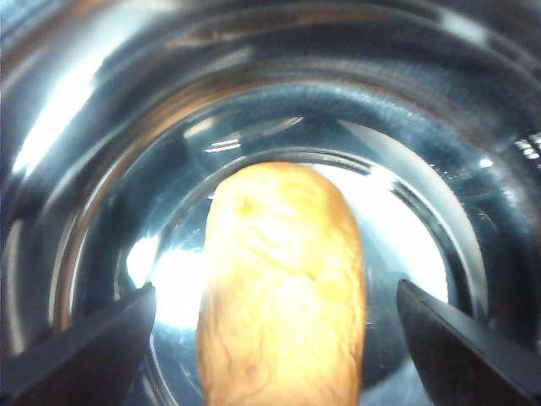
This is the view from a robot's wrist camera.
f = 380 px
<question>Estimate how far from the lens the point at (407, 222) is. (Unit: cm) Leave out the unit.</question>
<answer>15.5</answer>
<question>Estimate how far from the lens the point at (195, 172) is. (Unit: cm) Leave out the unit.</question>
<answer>14.8</answer>
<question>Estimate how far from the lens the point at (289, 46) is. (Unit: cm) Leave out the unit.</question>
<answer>11.2</answer>
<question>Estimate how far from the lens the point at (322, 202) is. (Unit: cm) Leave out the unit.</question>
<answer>10.4</answer>
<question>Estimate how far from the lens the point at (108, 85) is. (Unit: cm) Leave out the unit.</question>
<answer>10.7</answer>
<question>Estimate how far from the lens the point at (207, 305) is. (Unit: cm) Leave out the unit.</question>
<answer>10.0</answer>
